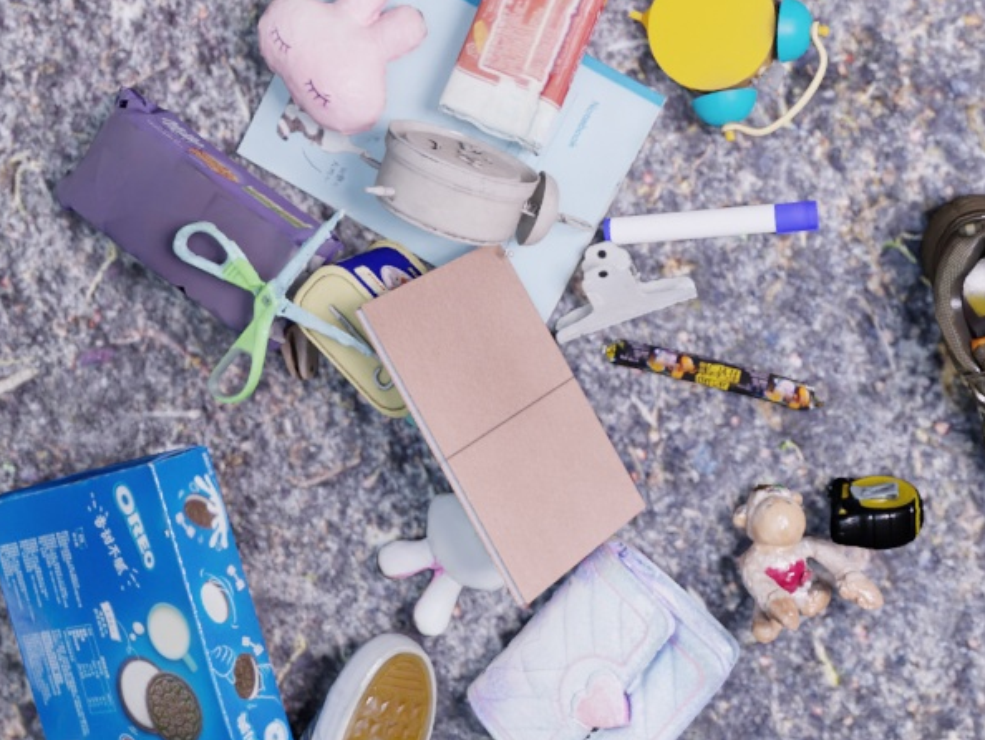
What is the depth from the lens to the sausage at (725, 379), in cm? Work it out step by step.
Edge pixels: (605, 346), (820, 401)
Real size across the line of sight ≈ 14.9 cm
Size in the image = sqrt((820 - 605)^2 + (401 - 346)^2) = 222 px
Focal length ≈ 1520 px
Distance = focal length * real size / size in the image = 1520 * 14.9 / 222 = 102.0 cm
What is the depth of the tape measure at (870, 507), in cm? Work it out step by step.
Edge pixels: (829, 512), (924, 512)
Real size across the line of sight ≈ 6.1 cm
Size in the image = 924 - 829 = 95 px
Distance = focal length * real size / size in the image = 1520 * 6.1 / 95 = 97.6 cm
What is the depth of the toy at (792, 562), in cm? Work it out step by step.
Edge pixels: (757, 487), (799, 625)
Real size across the line of sight ≈ 9.5 cm
Size in the image = sqrt((799 - 757)^2 + (625 - 487)^2) = 144 px
Distance = focal length * real size / size in the image = 1520 * 9.5 / 144 = 100.3 cm
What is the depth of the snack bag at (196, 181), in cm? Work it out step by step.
Edge pixels: (92, 139), (275, 272)
Real size across the line of sight ≈ 15.6 cm
Size in the image = sqrt((275 - 92)^2 + (272 - 139)^2) = 226 px
Distance = focal length * real size / size in the image = 1520 * 15.6 / 226 = 104.9 cm
